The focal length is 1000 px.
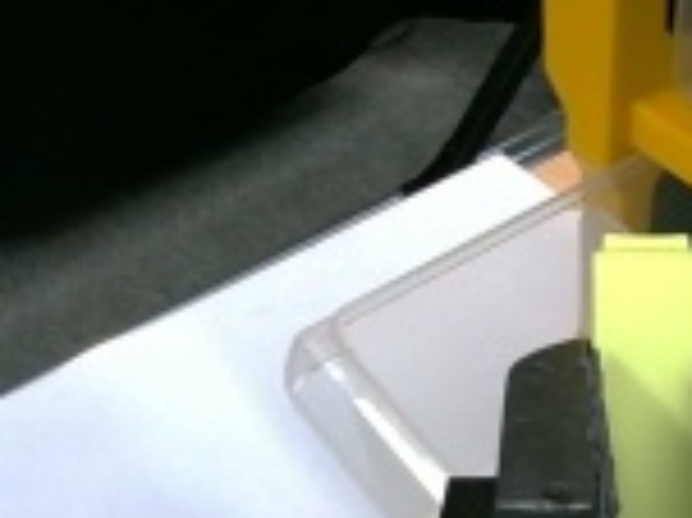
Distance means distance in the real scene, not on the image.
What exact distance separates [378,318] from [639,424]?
12.7 cm

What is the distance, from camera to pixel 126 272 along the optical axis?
1.476m

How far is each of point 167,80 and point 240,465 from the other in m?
1.103

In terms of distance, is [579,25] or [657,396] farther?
[579,25]

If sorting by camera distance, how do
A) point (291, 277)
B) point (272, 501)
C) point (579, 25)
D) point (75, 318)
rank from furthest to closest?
point (75, 318)
point (291, 277)
point (272, 501)
point (579, 25)

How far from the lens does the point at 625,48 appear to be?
0.683 ft

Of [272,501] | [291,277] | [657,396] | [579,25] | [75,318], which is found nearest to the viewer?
[657,396]

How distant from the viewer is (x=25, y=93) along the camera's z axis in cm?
139.0

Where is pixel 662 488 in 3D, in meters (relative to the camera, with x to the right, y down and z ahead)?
(0.028, 0.020, 0.085)

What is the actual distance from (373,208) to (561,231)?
1286 mm

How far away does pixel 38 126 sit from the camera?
142.3 centimetres

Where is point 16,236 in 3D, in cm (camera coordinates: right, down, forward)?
(-44.7, -2.6, 154.6)

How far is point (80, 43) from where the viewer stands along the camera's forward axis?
4.551 feet

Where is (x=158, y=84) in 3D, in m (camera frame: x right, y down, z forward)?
(-0.241, -0.232, 1.475)

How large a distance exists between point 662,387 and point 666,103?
14.3cm

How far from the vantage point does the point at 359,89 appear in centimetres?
171.9

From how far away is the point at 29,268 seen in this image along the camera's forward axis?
151.7cm

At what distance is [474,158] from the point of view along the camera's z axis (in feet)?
4.903

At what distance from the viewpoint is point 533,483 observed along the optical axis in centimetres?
7.5

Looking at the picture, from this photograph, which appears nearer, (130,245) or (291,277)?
(291,277)

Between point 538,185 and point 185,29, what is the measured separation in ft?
3.246

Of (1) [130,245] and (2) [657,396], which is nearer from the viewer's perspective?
(2) [657,396]

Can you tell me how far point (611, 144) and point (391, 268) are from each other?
11.62 inches
